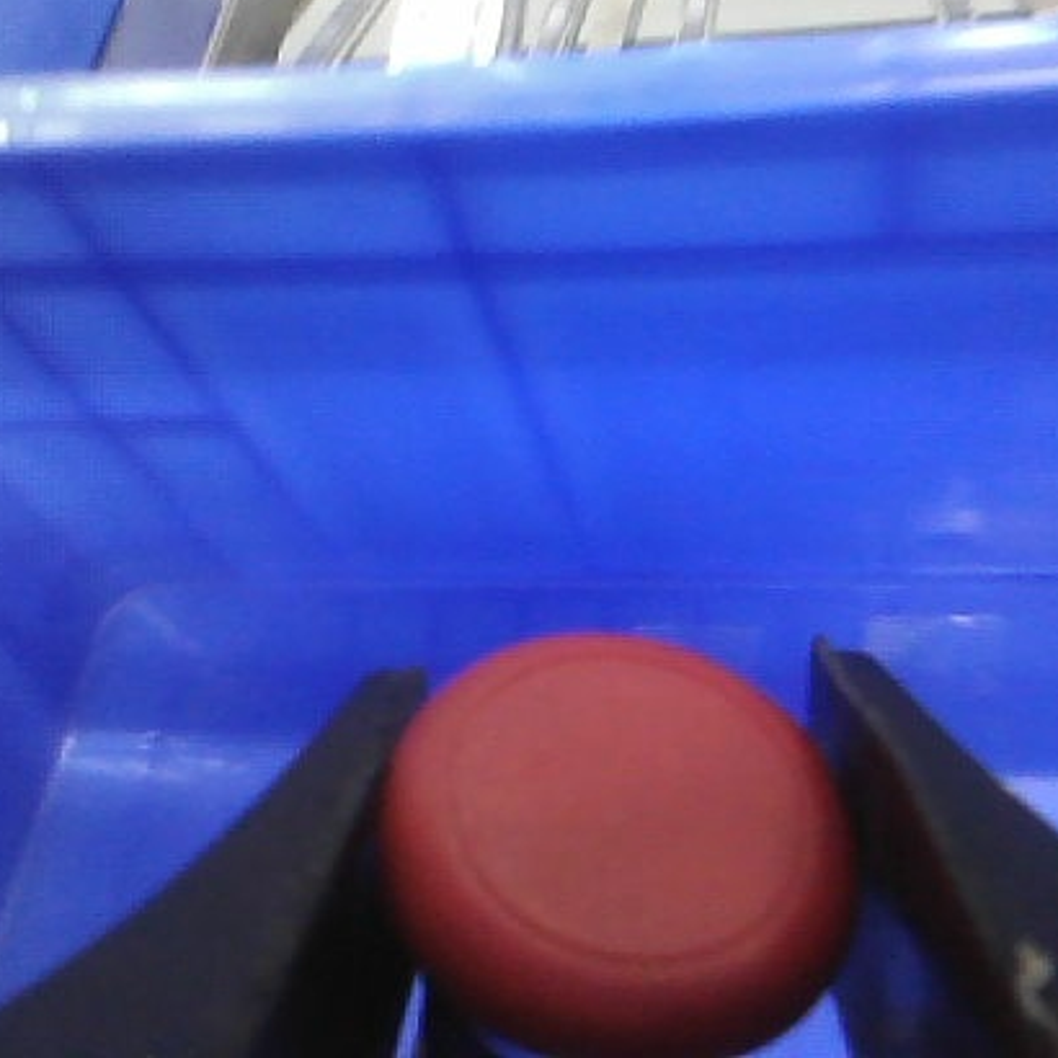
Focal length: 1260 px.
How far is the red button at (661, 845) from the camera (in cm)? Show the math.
Real size ≈ 3.4 cm
Opposite edges: (385, 845), (850, 845)
Size in the image = 850 - 385 = 465 px
Depth = focal length * real size / size in the image = 1260 * 3.4 / 465 = 9.2 cm
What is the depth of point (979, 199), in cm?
18.6
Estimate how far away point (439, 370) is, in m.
0.234
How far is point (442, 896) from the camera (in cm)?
8.9
